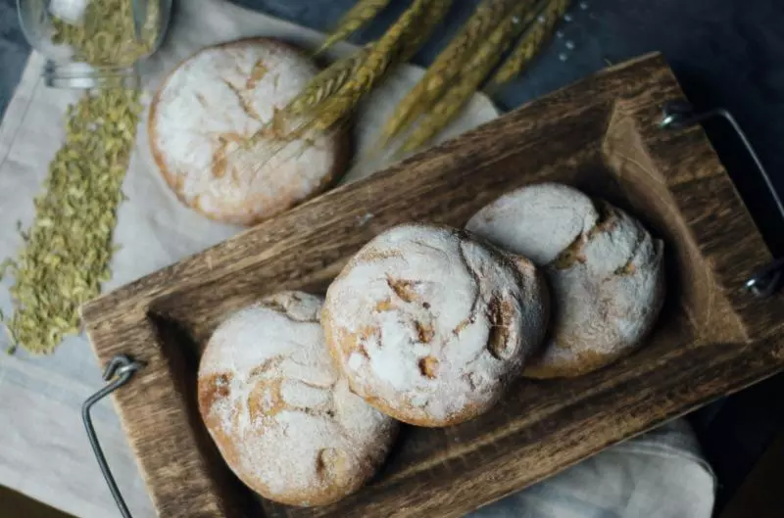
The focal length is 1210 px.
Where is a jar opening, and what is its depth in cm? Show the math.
Position in the image: (89, 75)
Opposite edges: (43, 73), (139, 78)
Span in pixels = sqrt((139 - 43)^2 + (78 - 73)^2) = 96 px
True span ≈ 5.4 cm
Depth = focal length * true span / span in pixels = 1210 * 5.4 / 96 = 68.1 cm
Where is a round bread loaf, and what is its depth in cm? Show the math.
Position in the image: (433, 322)
Opposite edges: (323, 326), (547, 316)
Span in pixels = sqrt((547 - 323)^2 + (326 - 316)^2) = 224 px
True span ≈ 9.6 cm
Depth = focal length * true span / span in pixels = 1210 * 9.6 / 224 = 51.9 cm
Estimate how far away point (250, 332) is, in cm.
57.4
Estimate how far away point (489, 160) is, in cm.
58.7
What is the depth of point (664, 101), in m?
0.578
